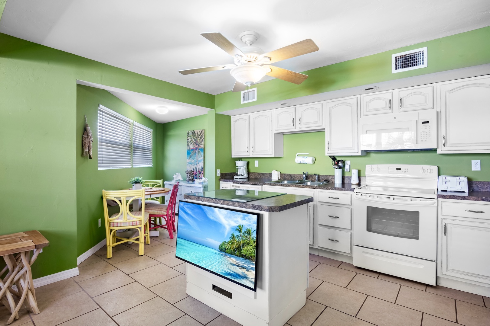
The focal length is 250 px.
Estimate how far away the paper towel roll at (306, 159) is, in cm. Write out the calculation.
Edge pixels: (295, 158), (315, 158)
Physical span ~ 32.4 cm
Span in pixels = 315 - 295 = 20 px
Depth = focal length * physical span / span in pixels = 250 * 32.4 / 20 = 405.0 cm
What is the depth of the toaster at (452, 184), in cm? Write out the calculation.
Edge pixels: (438, 183), (467, 184)
Physical span ~ 32.7 cm
Span in pixels = sqrt((467 - 438)**2 + (184 - 183)**2) = 29 px
Depth = focal length * physical span / span in pixels = 250 * 32.7 / 29 = 281.9 cm
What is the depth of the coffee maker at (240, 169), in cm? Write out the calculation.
Edge pixels: (240, 160), (240, 178)
Physical span ~ 34.9 cm
Span in pixels = 178 - 160 = 18 px
Depth = focal length * physical span / span in pixels = 250 * 34.9 / 18 = 484.7 cm
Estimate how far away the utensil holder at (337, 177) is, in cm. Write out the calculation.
Edge pixels: (338, 169), (338, 184)
Physical span ~ 21.3 cm
Span in pixels = 184 - 169 = 15 px
Depth = focal length * physical span / span in pixels = 250 * 21.3 / 15 = 355.0 cm
